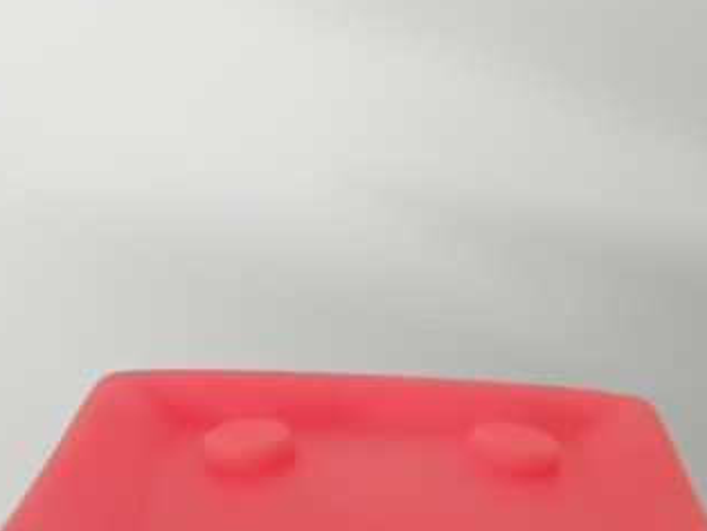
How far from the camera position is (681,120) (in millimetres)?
232

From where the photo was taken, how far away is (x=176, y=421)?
9.9 centimetres

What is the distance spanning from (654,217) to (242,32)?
0.299ft

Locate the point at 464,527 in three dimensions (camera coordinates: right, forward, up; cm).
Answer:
(0.8, 8.4, -2.0)

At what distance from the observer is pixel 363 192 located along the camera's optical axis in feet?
0.776

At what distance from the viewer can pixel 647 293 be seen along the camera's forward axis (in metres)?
0.239

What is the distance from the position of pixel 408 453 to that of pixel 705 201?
15.7cm

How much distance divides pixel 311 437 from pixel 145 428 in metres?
0.014

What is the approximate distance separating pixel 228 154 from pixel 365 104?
30 mm

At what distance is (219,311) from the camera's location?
24.2cm

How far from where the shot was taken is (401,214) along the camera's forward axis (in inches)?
9.34

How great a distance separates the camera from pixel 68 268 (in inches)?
9.51

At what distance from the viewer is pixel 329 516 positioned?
0.084 m

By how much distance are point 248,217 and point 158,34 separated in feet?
0.130

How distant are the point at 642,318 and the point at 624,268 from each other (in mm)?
12

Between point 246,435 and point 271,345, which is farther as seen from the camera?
point 271,345

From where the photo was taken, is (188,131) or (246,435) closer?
(246,435)

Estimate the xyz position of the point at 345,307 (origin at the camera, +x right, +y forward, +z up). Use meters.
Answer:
(-0.002, 0.241, -0.009)

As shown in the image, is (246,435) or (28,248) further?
(28,248)

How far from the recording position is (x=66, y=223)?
0.787 feet

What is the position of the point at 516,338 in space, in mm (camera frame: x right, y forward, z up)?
(35, 241, -16)
